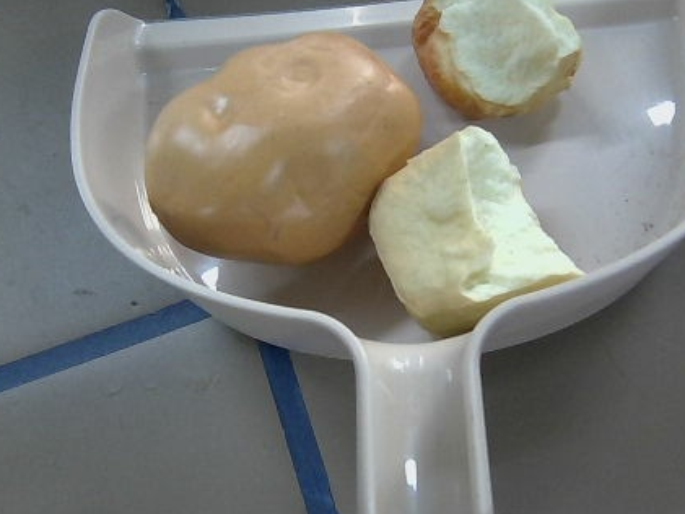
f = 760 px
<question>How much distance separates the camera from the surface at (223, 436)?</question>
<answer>Roughly 26.5cm</answer>
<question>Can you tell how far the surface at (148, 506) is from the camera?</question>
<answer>Roughly 26.0cm</answer>
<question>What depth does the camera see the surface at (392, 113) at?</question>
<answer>Roughly 23.0cm</answer>
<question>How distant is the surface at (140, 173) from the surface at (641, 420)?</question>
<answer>Roughly 19.0cm</answer>
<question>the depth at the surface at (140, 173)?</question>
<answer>Roughly 26.9cm</answer>
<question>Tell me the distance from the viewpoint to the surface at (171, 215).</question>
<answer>Roughly 23.3cm</answer>
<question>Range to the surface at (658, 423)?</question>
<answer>Roughly 24.3cm</answer>
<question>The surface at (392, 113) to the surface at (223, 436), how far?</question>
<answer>Roughly 12.6cm</answer>
